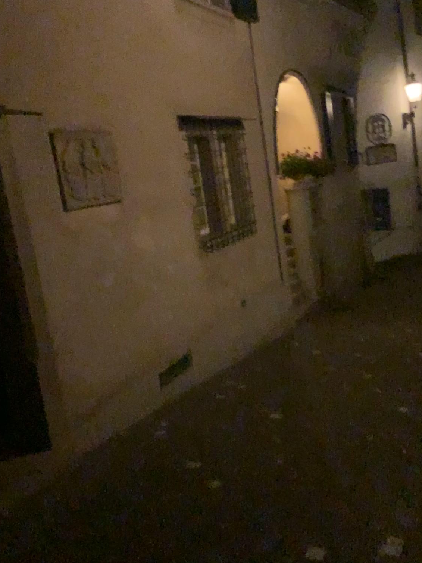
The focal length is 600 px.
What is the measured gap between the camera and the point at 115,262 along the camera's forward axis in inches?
196

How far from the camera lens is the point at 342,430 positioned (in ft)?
14.9

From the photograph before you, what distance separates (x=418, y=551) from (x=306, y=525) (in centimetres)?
58

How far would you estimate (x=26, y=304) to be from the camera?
4.09 m

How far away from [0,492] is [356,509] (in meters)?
2.14

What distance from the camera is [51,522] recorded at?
3.45 metres

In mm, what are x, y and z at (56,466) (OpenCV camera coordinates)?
(-1045, 1258, 4129)

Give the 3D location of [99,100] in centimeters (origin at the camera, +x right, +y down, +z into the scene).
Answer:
(-92, -149, 490)

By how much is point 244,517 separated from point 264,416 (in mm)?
1618

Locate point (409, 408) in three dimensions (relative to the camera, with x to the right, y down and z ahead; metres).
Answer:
(1.61, 1.02, 4.88)

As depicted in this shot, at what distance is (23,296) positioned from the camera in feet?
13.4

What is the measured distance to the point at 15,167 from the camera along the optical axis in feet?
13.2

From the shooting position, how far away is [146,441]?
4.61 m

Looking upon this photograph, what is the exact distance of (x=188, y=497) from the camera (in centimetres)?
365

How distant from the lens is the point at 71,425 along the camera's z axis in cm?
451
